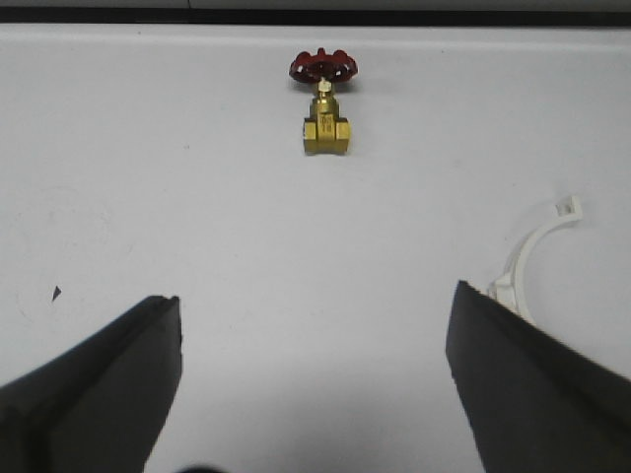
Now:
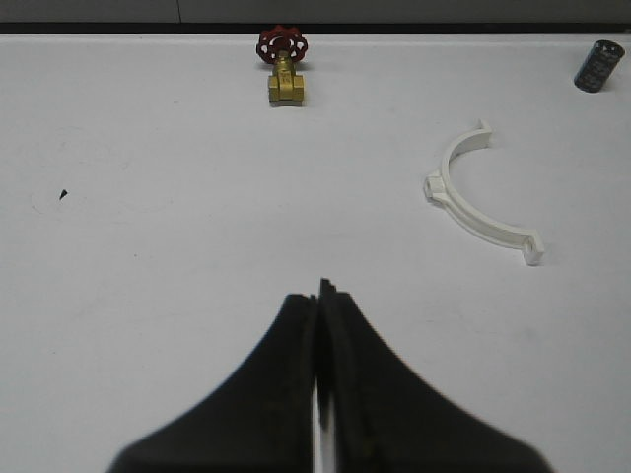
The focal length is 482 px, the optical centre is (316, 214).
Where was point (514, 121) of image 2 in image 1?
[611, 188]
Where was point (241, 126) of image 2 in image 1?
[268, 187]
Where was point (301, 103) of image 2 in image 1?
[344, 153]
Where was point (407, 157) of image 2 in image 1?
[472, 242]
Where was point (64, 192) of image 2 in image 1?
[57, 291]
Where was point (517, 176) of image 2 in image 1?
[604, 278]
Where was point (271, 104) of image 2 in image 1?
[306, 153]
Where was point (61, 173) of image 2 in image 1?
[51, 261]
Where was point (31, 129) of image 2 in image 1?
[11, 188]
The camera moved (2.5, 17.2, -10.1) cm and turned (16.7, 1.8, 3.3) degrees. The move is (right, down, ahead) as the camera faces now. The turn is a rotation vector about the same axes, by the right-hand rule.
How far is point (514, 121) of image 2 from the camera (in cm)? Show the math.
Match in image 1: (611, 188)
Lens distortion: small
With the camera's turn undone = (611, 188) rotated by (-16.7, -1.8, -3.3) degrees = (599, 313)
Shift in y = 313 − 121 = 192 px
Pixels from centre = 313 − 214 = 99 px
Depth = (focal length × move down − pixels from centre × move ahead) ÷ shift = (482 × 17.2 − 99 × (-10.1)) ÷ 192 = (8290.4 − (-999.9)) ÷ 192 = 9290.3 ÷ 192 = 48.4 cm
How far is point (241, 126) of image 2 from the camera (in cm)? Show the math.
Match in image 1: (268, 187)
Lens distortion: small
With the camera's turn undone = (268, 187) rotated by (-16.7, -1.8, -3.3) degrees = (254, 333)
Shift in y = 333 − 126 = 207 px
Pixels from centre = 333 − 214 = 119 px
Depth = (focal length × move down − pixels from centre × move ahead) ÷ shift = (482 × 17.2 − 119 × (-10.1)) ÷ 207 = (8290.4 − (-1201.9)) ÷ 207 = 9492.3 ÷ 207 = 45.9 cm
